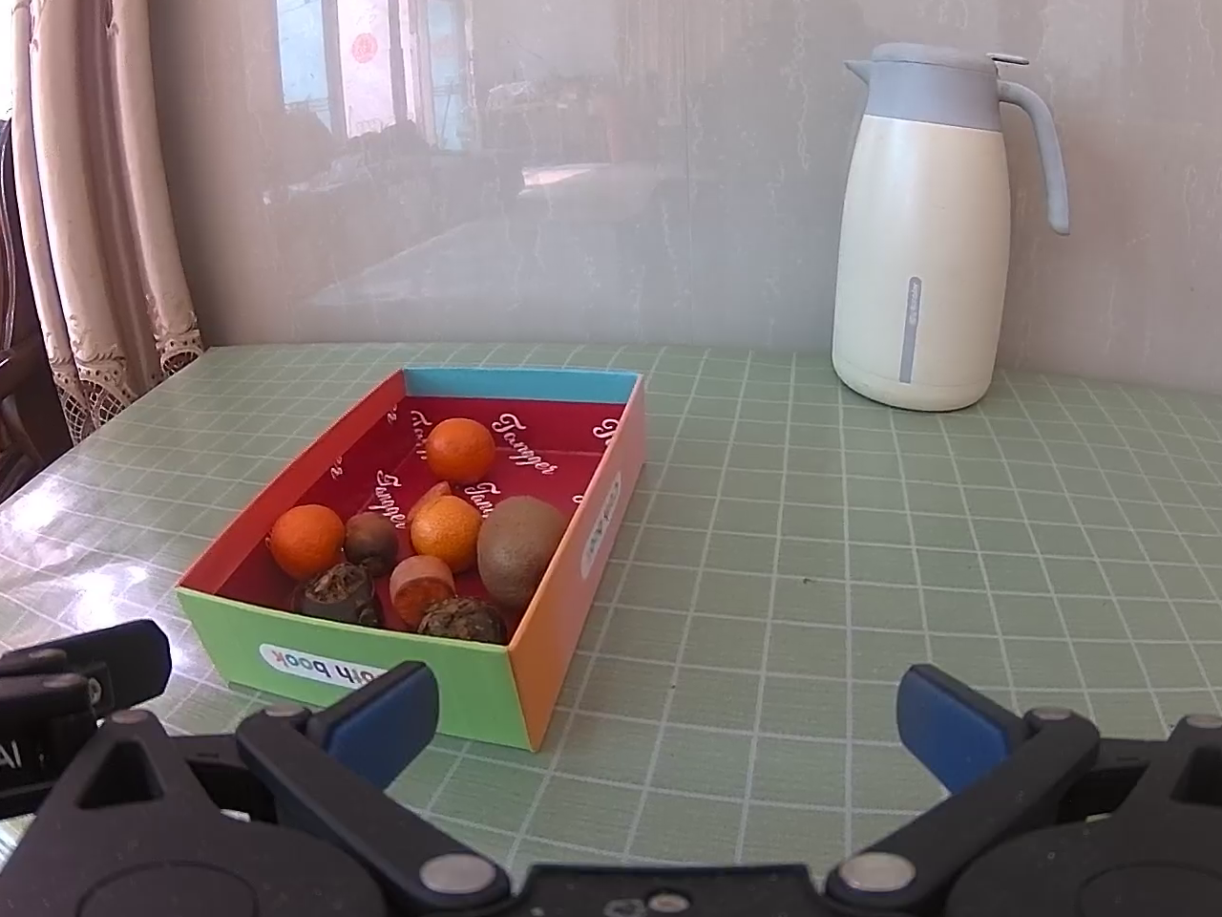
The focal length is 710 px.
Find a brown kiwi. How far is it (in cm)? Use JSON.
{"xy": [519, 536], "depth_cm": 30.9}
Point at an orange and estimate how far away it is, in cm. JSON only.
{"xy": [306, 536], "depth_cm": 31.0}
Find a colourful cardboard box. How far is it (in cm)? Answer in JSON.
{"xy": [567, 433], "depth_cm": 44.6}
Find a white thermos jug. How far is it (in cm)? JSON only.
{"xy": [927, 191], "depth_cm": 41.9}
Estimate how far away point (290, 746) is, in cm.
7.2
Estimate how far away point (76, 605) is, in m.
0.316
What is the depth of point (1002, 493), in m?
0.405
